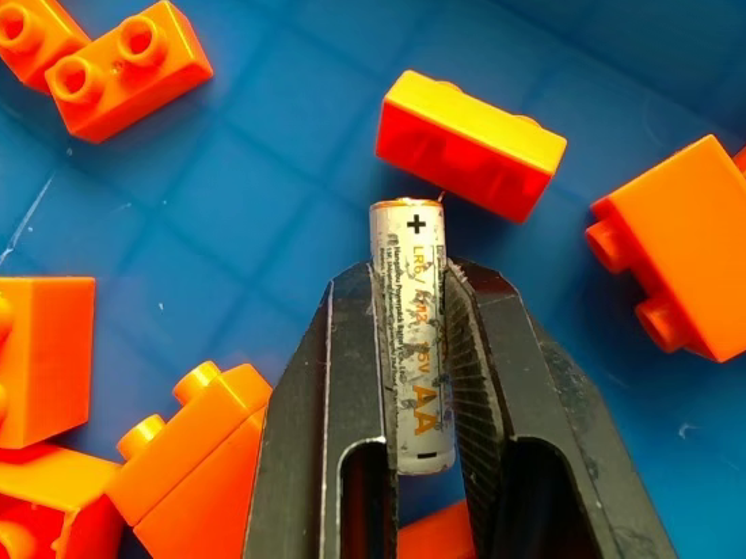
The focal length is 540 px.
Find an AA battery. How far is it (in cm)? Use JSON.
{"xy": [408, 341], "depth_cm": 9.0}
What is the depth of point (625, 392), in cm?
10.3
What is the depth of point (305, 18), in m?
0.12
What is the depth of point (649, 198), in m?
0.09
